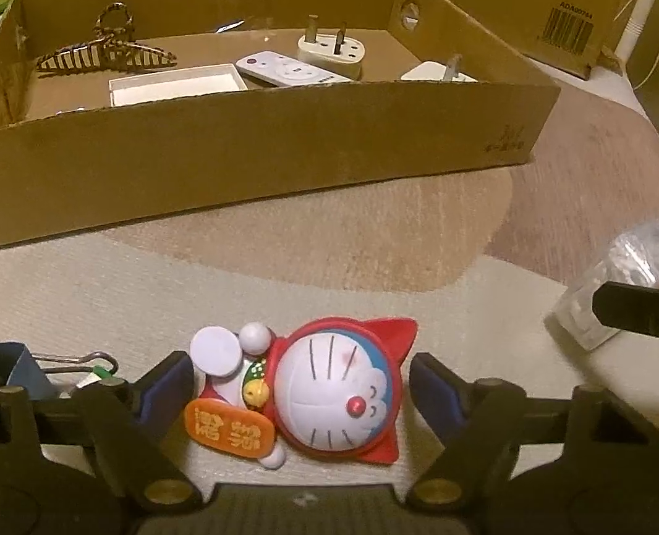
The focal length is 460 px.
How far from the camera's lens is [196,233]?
211 millimetres

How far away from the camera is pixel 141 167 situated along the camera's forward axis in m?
0.182

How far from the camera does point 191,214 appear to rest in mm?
216

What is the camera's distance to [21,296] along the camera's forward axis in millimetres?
170

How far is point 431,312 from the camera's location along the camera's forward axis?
0.680ft

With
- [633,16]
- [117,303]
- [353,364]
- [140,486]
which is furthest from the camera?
[633,16]

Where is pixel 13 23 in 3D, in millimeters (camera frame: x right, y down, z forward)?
(-216, -167, 229)

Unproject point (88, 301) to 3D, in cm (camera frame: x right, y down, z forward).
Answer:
(-10.2, 1.5, 17.7)

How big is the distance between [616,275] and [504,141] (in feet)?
0.434

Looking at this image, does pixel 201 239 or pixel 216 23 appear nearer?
pixel 201 239

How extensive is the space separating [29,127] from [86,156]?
0.094 feet

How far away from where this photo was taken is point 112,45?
0.915 ft

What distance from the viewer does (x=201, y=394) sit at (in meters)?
0.143

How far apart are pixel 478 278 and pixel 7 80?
0.299m

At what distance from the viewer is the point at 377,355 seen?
13.7 centimetres

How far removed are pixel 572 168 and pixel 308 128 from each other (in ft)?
0.752

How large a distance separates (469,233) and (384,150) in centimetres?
6.6

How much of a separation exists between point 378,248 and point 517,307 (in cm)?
7.7

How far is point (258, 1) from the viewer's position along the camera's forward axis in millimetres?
338

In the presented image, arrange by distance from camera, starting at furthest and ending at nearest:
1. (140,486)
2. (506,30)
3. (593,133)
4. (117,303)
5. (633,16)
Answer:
(633,16), (506,30), (593,133), (117,303), (140,486)

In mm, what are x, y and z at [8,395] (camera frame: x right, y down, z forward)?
(-68, 28, 78)

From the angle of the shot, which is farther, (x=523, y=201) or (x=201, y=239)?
(x=523, y=201)

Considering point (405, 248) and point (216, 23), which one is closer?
point (405, 248)
